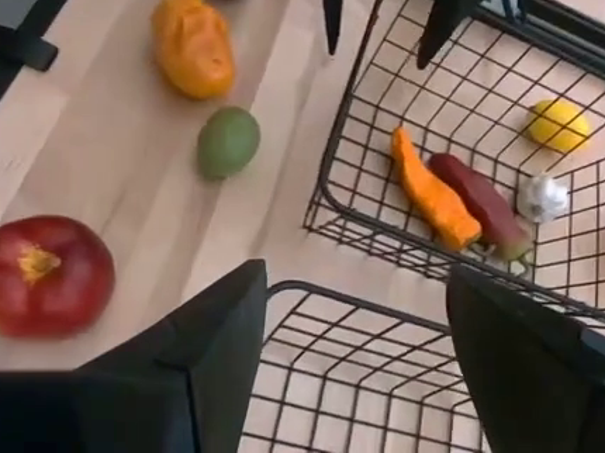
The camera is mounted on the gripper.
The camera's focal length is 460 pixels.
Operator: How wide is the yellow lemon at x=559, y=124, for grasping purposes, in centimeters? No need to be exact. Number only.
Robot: 7
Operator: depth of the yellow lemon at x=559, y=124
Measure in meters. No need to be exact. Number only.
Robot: 0.48
